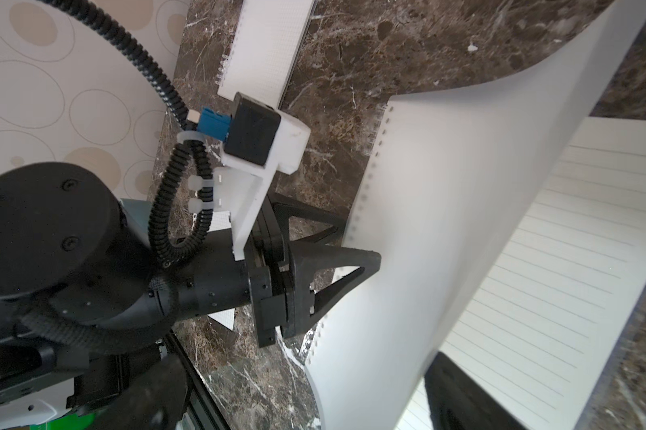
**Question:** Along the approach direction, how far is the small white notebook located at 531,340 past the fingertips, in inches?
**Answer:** about 2.4 inches

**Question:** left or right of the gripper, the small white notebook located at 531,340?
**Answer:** right

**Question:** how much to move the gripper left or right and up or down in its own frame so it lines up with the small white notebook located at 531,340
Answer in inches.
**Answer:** right 5.7 inches, down 2.2 inches

